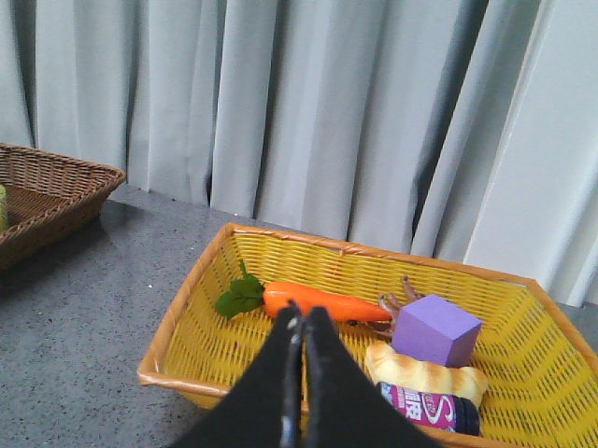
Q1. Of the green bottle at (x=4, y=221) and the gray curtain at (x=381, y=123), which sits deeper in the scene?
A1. the gray curtain

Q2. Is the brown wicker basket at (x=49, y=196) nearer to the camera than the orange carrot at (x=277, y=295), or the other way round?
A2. the orange carrot

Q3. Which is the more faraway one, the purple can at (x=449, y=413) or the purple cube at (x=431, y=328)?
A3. the purple cube

